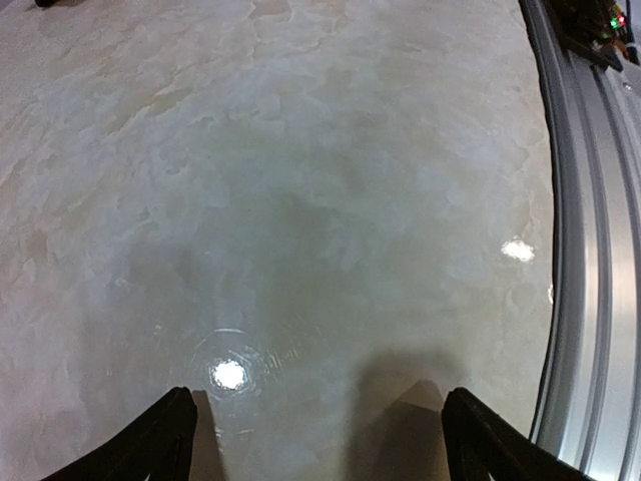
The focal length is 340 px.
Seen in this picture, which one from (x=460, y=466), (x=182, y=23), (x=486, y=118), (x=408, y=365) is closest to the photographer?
(x=460, y=466)

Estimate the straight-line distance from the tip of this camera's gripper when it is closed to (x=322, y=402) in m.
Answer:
0.006

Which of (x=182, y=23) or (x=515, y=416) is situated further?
(x=182, y=23)

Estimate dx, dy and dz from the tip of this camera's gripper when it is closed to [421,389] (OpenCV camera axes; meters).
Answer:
(0.033, -0.003, 0.008)

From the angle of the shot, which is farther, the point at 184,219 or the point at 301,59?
the point at 301,59

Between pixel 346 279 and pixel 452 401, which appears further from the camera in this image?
pixel 346 279

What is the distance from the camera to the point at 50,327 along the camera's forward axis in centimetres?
10.4

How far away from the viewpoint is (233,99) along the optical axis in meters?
0.157

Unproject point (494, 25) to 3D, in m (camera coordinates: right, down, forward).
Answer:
(0.138, -0.164, 0.208)

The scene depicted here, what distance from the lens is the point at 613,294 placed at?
0.372ft

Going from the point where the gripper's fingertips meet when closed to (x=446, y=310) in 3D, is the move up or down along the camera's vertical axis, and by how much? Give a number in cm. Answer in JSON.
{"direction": "up", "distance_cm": 2.7}

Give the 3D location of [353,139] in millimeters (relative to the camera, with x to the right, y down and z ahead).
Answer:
(15, -42, 145)

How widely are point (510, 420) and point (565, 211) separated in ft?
0.325

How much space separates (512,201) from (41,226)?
21.6cm

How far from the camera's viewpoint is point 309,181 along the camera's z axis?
13.5 centimetres

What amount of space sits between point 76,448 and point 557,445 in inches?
6.91

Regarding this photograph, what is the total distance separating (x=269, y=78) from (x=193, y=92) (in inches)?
1.60

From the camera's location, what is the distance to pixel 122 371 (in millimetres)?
100

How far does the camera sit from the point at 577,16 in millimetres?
217

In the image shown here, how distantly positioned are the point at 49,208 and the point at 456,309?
0.182m

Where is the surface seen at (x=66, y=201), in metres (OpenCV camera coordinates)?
(-0.118, -0.016, 0.130)

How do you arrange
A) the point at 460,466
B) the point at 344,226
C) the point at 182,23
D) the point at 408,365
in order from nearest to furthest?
the point at 460,466, the point at 408,365, the point at 344,226, the point at 182,23

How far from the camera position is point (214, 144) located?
0.471ft

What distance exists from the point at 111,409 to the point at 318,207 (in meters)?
0.108

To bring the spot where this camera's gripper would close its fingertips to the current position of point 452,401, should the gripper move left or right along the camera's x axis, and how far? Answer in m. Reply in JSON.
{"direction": "right", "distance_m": 0.040}

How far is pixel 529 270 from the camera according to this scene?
0.119 m

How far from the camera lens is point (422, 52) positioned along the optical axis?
0.591 feet
